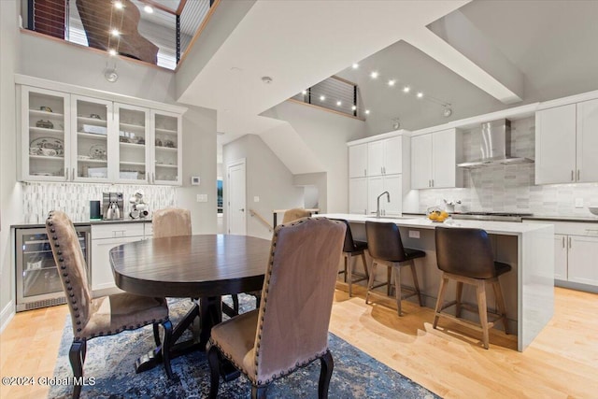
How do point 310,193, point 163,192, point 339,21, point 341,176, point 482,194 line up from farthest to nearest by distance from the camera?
1. point 310,193
2. point 341,176
3. point 482,194
4. point 163,192
5. point 339,21

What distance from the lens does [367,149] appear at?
589 centimetres

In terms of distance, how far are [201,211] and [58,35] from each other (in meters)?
2.86

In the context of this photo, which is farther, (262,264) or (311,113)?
(311,113)

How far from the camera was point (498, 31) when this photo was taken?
14.3 feet

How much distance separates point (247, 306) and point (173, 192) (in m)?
2.21

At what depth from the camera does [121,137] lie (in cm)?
367

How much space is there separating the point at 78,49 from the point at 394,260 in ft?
14.9

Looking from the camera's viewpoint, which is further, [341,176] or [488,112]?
[341,176]

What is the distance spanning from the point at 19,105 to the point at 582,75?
23.4 feet

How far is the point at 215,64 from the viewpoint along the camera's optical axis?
10.1ft

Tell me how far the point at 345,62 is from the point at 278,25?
905 millimetres

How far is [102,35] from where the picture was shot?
3744 mm

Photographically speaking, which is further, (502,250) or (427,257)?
(427,257)

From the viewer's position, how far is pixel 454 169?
16.1 ft

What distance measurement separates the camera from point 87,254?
317 cm

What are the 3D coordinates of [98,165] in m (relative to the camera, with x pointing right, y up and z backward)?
(-2.57, 0.43, -3.54)

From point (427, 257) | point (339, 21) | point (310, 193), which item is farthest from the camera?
point (310, 193)

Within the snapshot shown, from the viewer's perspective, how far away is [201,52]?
320 centimetres

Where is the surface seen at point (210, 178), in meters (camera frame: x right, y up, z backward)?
(-1.44, 0.33, -4.49)

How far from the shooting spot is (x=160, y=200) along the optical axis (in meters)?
4.11

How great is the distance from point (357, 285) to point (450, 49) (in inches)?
117

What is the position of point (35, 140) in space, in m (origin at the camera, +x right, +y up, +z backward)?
(-3.07, 0.68, -3.21)
